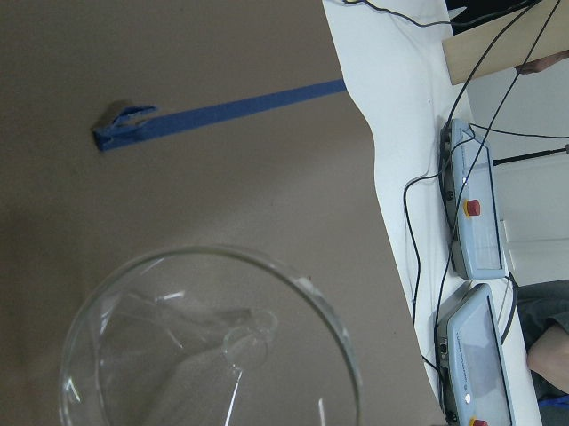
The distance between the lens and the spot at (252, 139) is 0.256 meters.
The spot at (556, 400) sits 1.124 meters from the camera.
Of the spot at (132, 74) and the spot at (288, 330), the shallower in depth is the spot at (132, 74).
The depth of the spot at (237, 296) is 0.231 meters.
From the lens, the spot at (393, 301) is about 0.358 meters away.
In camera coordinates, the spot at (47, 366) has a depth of 0.161 meters.
